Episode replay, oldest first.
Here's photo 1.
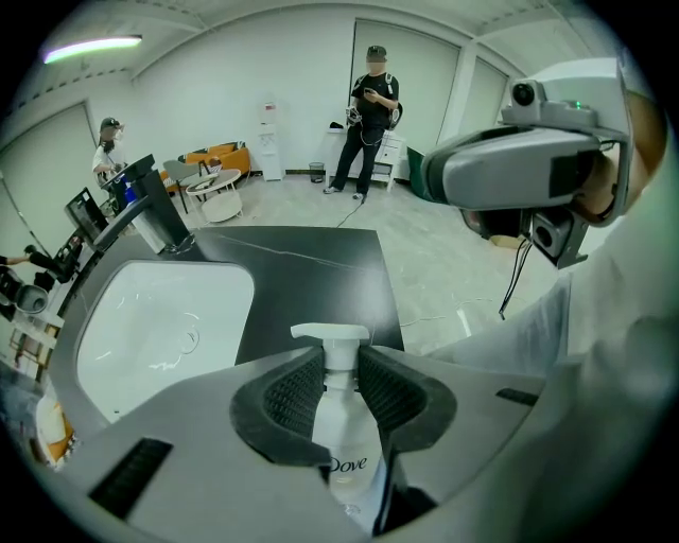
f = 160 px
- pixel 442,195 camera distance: 0.06 meters
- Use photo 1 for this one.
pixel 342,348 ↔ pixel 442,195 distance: 0.11 meters
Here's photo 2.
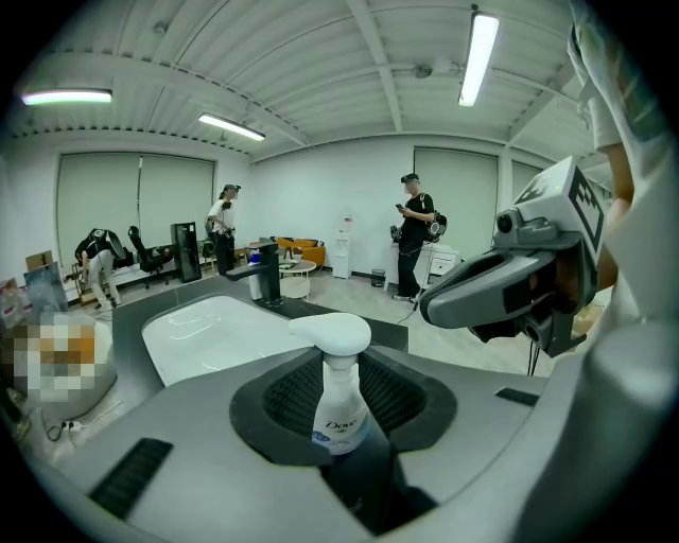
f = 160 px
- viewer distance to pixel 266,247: 0.43 meters
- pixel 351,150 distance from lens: 2.94 meters
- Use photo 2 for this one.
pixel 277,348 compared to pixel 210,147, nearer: pixel 277,348
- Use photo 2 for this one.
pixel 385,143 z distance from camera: 2.66 meters
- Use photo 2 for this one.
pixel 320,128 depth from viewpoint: 2.80 meters
